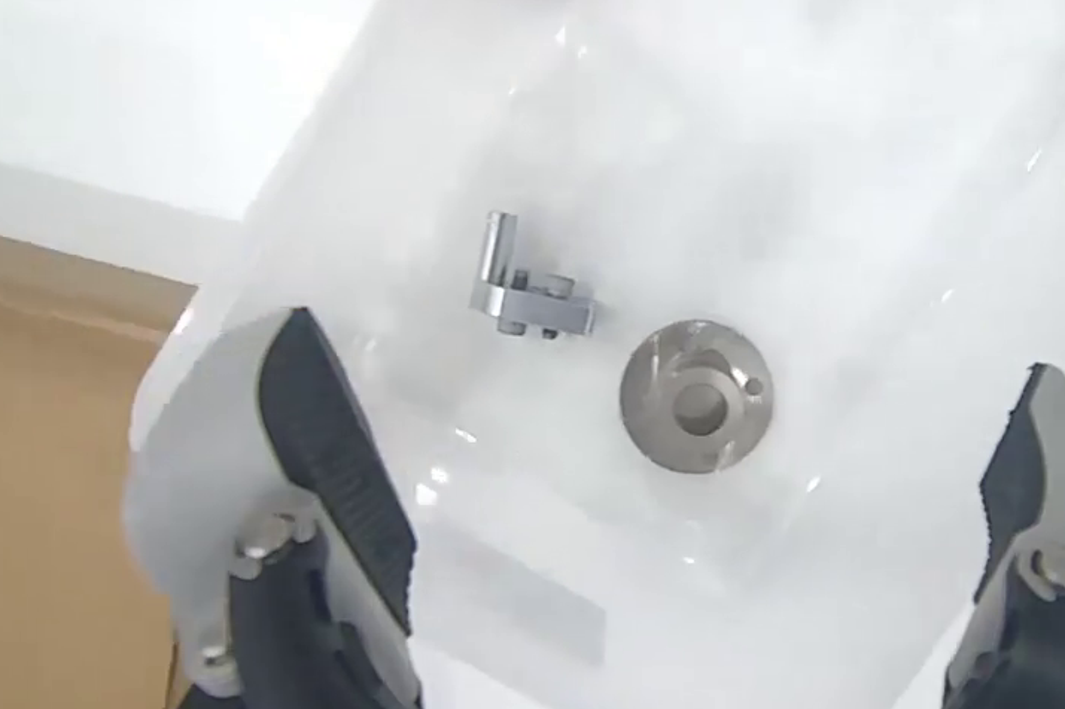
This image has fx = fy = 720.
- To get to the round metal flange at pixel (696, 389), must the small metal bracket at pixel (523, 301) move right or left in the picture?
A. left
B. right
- B
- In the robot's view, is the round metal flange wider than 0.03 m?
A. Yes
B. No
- A
